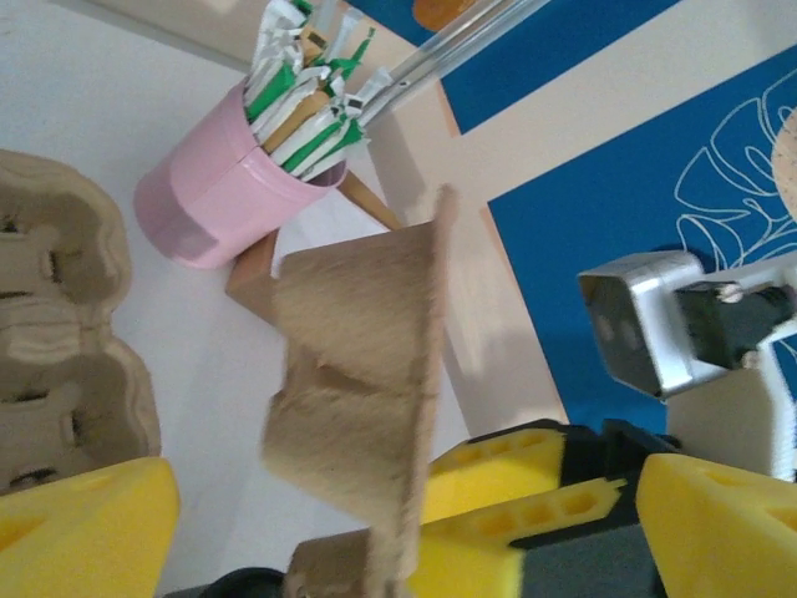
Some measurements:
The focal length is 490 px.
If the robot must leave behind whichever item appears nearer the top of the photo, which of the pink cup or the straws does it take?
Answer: the pink cup
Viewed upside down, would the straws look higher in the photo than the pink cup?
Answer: no
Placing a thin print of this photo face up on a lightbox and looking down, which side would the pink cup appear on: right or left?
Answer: left
